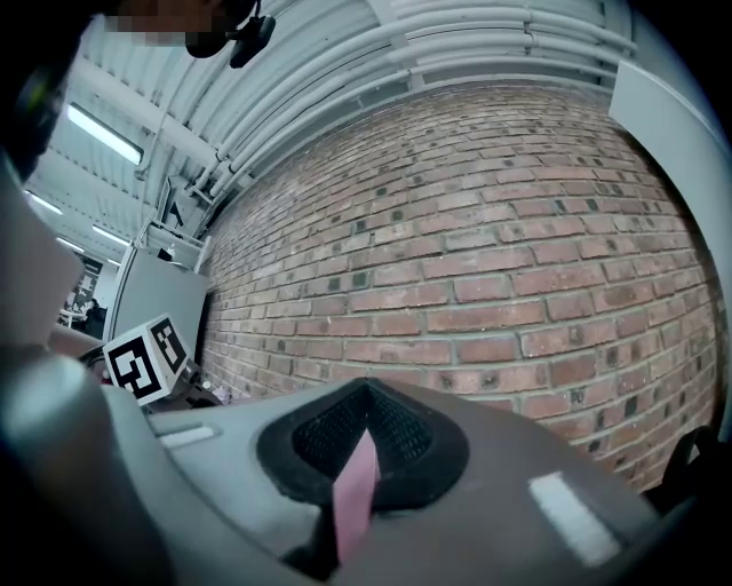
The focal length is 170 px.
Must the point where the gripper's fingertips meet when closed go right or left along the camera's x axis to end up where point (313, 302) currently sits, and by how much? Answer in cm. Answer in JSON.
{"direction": "left", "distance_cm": 14.3}

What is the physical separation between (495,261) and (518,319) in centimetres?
12.4

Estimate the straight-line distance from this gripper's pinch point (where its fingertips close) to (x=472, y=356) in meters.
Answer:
0.272

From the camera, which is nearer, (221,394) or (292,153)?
(221,394)

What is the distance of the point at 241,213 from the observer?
114.3 cm

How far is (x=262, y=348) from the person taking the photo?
1.779 ft

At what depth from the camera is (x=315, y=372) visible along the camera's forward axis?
0.418 metres

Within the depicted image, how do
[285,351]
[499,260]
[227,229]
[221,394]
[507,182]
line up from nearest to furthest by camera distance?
[499,260], [507,182], [285,351], [221,394], [227,229]

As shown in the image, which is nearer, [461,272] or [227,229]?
[461,272]

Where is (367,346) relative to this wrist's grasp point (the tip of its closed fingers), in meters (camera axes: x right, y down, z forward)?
(0.011, 0.065, 0.270)

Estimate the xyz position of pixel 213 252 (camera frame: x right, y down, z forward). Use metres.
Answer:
(-1.413, -0.380, 1.272)

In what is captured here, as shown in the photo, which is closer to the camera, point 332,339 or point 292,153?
point 332,339

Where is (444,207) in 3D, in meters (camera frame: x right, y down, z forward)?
(0.196, -0.214, 0.385)

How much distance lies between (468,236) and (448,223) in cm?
5.7

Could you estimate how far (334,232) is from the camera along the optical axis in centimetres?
53.2

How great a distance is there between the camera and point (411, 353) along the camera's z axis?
0.330 meters

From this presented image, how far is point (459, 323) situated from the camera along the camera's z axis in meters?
0.305

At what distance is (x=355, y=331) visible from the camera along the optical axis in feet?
1.312

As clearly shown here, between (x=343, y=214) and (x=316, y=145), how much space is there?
0.824m

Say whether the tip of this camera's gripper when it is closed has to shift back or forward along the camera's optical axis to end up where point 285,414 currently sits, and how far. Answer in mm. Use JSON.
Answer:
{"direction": "back", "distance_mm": 51}

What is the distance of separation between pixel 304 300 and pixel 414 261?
0.334 metres

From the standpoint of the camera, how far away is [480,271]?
1.018 ft

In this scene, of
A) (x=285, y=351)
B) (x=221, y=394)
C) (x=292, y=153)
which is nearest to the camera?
(x=285, y=351)

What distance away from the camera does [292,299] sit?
1.755ft

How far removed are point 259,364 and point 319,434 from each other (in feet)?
2.045

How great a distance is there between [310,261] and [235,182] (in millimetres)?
1586

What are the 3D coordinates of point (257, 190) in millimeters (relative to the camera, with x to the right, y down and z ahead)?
(-868, -828, 1138)
